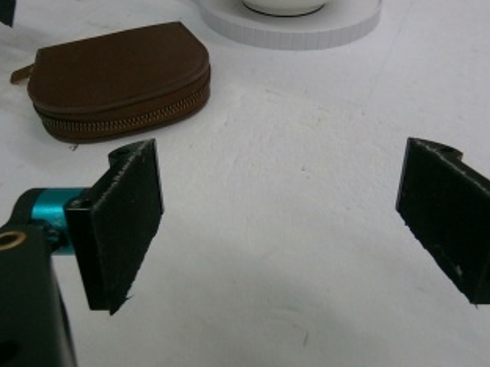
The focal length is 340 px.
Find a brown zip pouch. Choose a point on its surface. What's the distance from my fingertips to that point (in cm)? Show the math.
Where the fingertips would meet: pixel (279, 198), depth ≈ 11.2 cm
Brown zip pouch: pixel (120, 82), depth ≈ 19.2 cm
Forward = object depth − fingertip depth = 19.2 − 11.2 = 8.0 cm
Right of the fingertips ≈ -8.3 cm
Down from the fingertips ≈ -6.1 cm
Straight-line distance = √(forward² + right² + down²) = √(8.0² + (-8.3)² + (-6.1)²) = 13.0 cm
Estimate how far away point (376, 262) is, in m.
0.147
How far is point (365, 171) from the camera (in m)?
0.183
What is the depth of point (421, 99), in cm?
22.6
